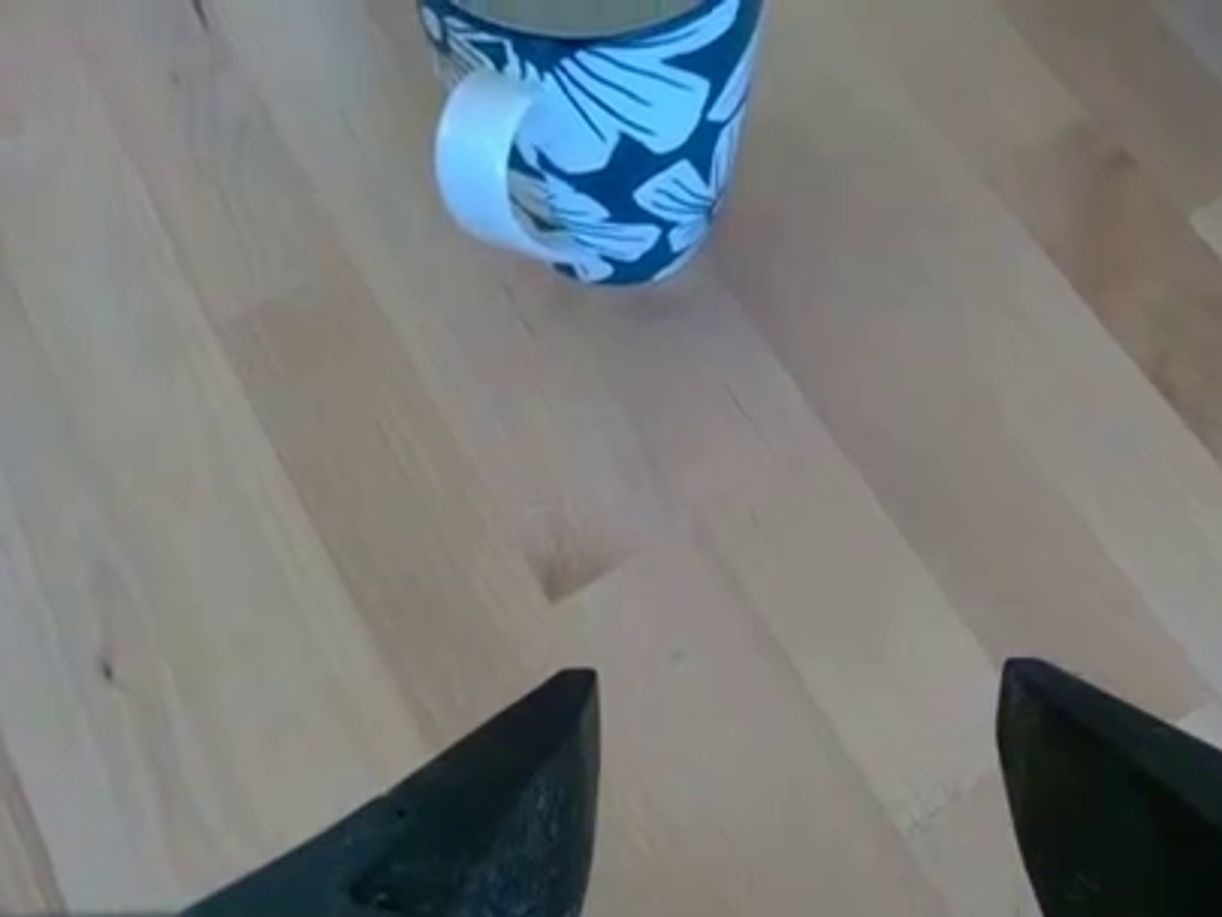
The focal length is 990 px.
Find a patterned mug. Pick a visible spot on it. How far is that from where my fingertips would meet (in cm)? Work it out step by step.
Where the fingertips would meet: at (812, 712), depth ≈ 10.9 cm
Patterned mug: at (586, 131), depth ≈ 21.6 cm
Forward = object depth - fingertip depth = 21.6 - 10.9 = 10.7 cm
Right of the fingertips ≈ -3.9 cm
Down from the fingertips ≈ -10.9 cm
Distance = sqrt(forward^2 + right^2 + down^2) = sqrt(10.7^2 + (-3.9)^2 + (-10.9)^2) = 15.8 cm
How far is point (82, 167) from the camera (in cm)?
31.6
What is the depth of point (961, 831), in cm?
25.3
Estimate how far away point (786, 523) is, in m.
0.279
